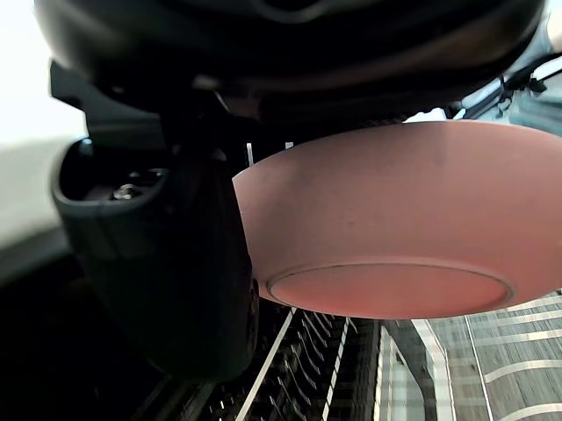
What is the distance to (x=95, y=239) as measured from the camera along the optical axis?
0.153 ft

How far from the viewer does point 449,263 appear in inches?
2.86

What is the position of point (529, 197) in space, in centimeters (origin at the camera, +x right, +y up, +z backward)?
(6.4, 0.5, -6.9)

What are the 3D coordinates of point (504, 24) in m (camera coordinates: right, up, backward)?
(0.036, 0.031, -0.043)

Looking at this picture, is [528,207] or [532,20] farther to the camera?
[528,207]

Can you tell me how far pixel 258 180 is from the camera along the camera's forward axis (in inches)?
3.60

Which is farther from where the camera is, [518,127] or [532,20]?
[518,127]

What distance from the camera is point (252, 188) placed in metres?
0.090

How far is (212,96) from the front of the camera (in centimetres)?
5.4

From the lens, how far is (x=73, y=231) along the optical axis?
0.046m

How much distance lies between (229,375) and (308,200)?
2.17 inches

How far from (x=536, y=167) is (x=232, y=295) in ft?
0.275

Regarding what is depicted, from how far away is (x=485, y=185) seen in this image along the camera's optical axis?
6.9 centimetres

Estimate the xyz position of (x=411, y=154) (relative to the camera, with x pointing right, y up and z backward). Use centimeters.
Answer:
(3.4, 1.6, -7.1)

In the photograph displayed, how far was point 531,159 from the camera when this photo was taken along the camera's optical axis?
0.068 metres

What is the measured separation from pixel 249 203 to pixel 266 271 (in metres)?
0.024

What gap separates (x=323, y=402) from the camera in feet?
1.108

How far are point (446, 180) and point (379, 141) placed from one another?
0.020 metres

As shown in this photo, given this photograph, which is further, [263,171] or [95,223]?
[263,171]

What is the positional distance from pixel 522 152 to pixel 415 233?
0.034 meters
